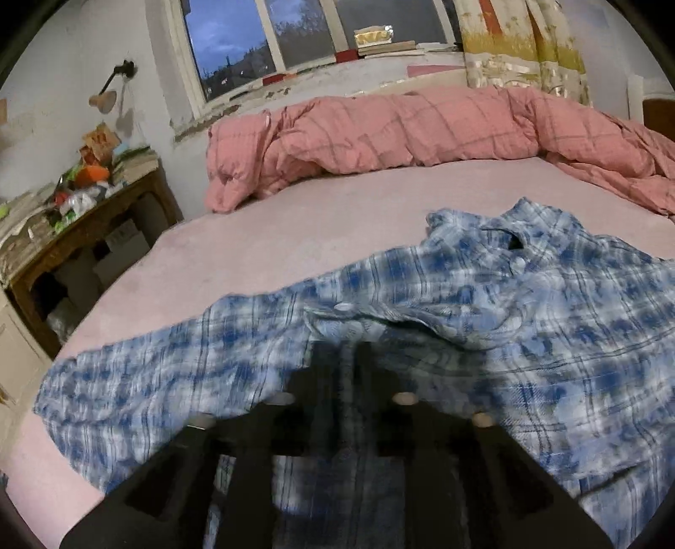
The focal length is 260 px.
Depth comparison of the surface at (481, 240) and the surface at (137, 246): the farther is the surface at (137, 246).
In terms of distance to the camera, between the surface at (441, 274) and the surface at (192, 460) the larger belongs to the surface at (441, 274).
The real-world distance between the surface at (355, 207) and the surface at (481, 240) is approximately 23.3 centimetres.
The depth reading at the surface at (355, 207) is 41.7 centimetres.
